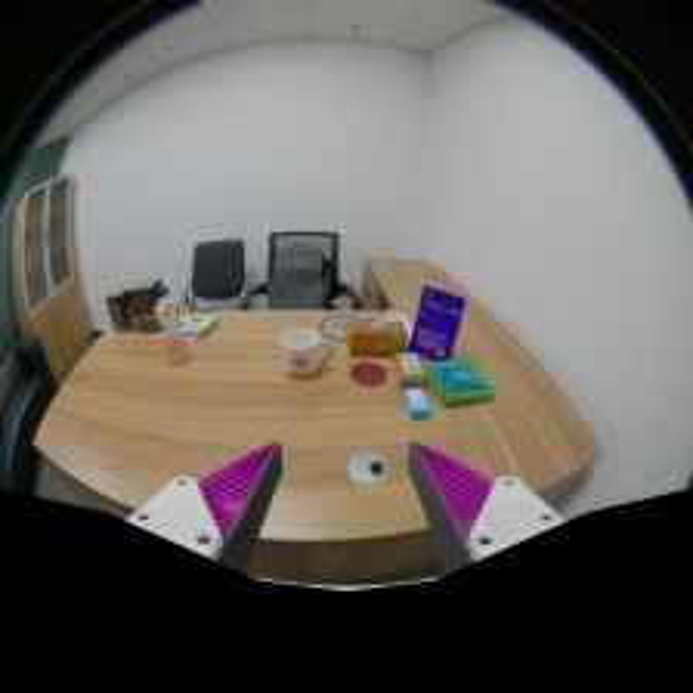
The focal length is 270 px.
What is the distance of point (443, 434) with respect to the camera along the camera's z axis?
0.507 m

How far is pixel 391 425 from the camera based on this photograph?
1.729ft

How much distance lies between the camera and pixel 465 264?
128.2 cm

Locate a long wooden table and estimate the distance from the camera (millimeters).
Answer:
[218, 397], 548 millimeters

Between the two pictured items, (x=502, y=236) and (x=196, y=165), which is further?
(x=196, y=165)

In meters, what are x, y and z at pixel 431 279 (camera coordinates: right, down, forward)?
(0.445, -0.345, 1.350)

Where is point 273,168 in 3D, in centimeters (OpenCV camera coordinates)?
(-50.3, -121.7, 152.1)

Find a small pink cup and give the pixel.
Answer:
[177,348]

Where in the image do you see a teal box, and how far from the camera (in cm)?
(462,385), 59.6 cm

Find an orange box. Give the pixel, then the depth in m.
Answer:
(378, 332), 0.690 m

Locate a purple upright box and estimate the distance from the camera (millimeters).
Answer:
(437,317), 683 millimeters

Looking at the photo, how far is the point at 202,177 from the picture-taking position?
145.0 cm

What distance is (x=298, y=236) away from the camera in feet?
4.926

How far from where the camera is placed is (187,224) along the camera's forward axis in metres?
1.618

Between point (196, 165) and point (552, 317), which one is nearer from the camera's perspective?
point (552, 317)

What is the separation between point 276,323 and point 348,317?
0.781 ft

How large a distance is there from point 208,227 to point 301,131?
0.965 meters

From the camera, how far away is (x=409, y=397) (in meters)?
0.569

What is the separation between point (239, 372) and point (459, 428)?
52.5cm

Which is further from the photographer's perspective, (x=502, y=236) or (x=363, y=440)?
(x=502, y=236)

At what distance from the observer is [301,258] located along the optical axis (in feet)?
4.622

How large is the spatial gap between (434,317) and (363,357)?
0.217m

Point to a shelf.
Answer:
[51,264]
